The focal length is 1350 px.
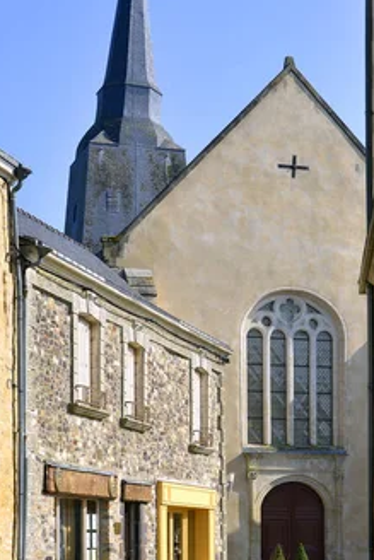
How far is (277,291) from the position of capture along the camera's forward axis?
33.5m

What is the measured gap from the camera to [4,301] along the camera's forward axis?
18433 millimetres

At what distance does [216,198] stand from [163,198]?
1.35 metres

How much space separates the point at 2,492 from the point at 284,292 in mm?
16637

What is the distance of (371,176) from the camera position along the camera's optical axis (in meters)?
17.3

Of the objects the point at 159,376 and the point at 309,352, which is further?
the point at 309,352

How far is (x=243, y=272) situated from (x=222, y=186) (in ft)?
7.32

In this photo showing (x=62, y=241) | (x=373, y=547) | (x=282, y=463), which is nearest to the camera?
(x=373, y=547)

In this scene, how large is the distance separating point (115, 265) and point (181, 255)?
66.2 inches

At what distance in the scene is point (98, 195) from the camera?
2303 inches

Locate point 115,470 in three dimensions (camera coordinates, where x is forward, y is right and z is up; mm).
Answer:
(22292, -1195, -3166)

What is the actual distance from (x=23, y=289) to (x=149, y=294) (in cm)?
1301

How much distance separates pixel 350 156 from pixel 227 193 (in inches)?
130

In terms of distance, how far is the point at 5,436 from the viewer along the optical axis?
18.2 metres

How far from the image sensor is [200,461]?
2754cm

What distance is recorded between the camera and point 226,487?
2953 centimetres

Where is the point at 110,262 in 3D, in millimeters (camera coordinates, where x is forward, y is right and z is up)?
(32839, -1866, 433)

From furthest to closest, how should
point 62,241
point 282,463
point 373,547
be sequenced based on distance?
point 282,463
point 62,241
point 373,547

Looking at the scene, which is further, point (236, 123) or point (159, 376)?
point (236, 123)

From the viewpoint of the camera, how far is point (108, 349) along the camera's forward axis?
2226cm

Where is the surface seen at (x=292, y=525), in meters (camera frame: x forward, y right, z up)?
(32.44, 2.57, -5.95)

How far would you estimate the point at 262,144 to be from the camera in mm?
34245
